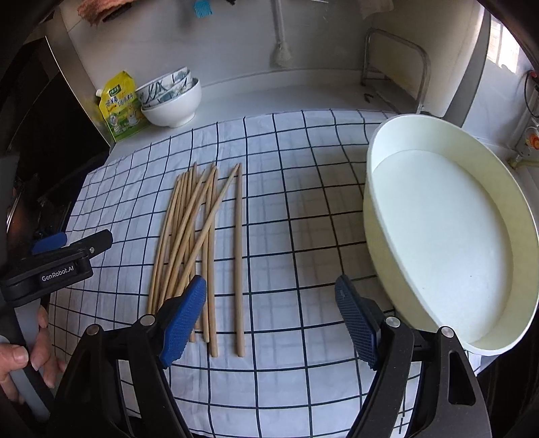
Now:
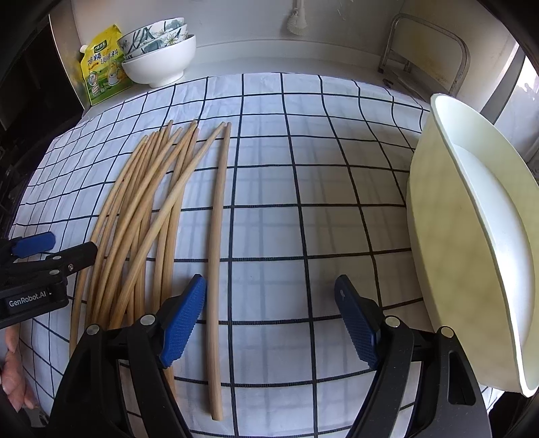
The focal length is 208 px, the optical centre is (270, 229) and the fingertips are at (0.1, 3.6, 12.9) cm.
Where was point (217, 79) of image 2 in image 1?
[225, 125]
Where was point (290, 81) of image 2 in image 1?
[280, 120]
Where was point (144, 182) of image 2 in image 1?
[187, 212]
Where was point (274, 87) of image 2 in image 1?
[269, 127]
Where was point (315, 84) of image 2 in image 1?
[299, 121]
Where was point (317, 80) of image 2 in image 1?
[301, 117]
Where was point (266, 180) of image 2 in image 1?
[267, 204]
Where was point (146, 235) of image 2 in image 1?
[195, 246]
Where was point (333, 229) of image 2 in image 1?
[312, 235]
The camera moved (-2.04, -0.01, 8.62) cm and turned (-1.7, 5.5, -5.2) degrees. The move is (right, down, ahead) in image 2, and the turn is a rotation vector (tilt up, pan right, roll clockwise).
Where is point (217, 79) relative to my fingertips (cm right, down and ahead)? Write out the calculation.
Match in image 1: (225, 125)
Lens distortion: too large to triangulate
Estimated depth ≈ 20.2 cm
Right of the camera ≈ -6.6 cm
Down from the camera ≈ -18.7 cm
From the fingertips = (right, down, depth) - fingertips = (-6.6, -18.7, 20.2) - (0.1, 3.6, 12.9) = (-6.7, -22.3, 7.3) cm
Is that point where the fingertips would close? no
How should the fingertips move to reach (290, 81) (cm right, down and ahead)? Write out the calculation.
Match in image 1: (280, 120)
Lens distortion: too large to triangulate
Estimated depth ≈ 19.8 cm
Right of the camera ≈ 2.3 cm
Down from the camera ≈ -17.6 cm
From the fingertips = (right, down, depth) - fingertips = (2.3, -17.6, 19.8) - (0.1, 3.6, 12.9) = (2.2, -21.2, 6.9) cm
Is that point where the fingertips would close? no
